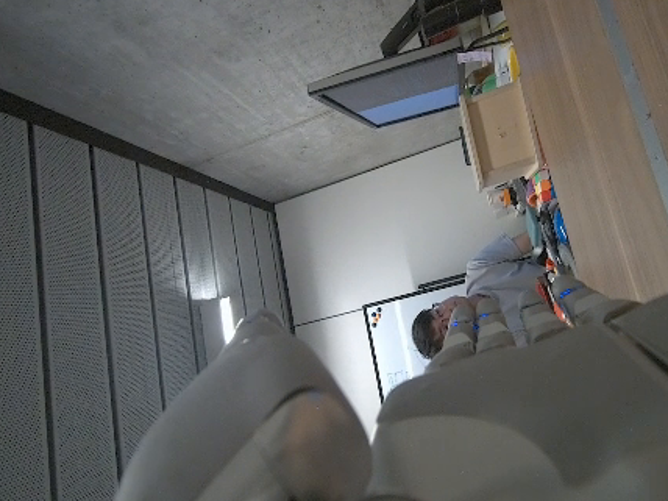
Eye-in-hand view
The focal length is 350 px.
Prompt: Work out how far the spot at (181, 38) is from the camera's viewpoint.
A. 4.3 ft B. 1.9 ft
Response: A

Prompt: Work out how far the spot at (356, 53) is from the camera's viewpoint.
A. 4.7 ft B. 2.4 ft C. 1.2 ft
Response: A

Prompt: Work out how far the spot at (575, 24) is from the camera's viewpoint.
A. 0.5 ft B. 0.9 ft
Response: B

Prompt: Work out how far the spot at (400, 287) is from the camera's viewpoint.
A. 7.5 ft B. 10.9 ft
Response: A

Prompt: Work out how far the spot at (175, 203) is from the camera's viewpoint.
A. 6.4 ft B. 3.5 ft
Response: A

Prompt: Work out how far the spot at (75, 322) is from the camera's viewpoint.
A. 7.0 ft B. 15.9 ft C. 10.6 ft D. 4.7 ft
Response: D

Prompt: Compute the depth of the spot at (35, 500) in camera coordinates.
A. 7.2 ft B. 13.4 ft C. 3.9 ft
Response: C

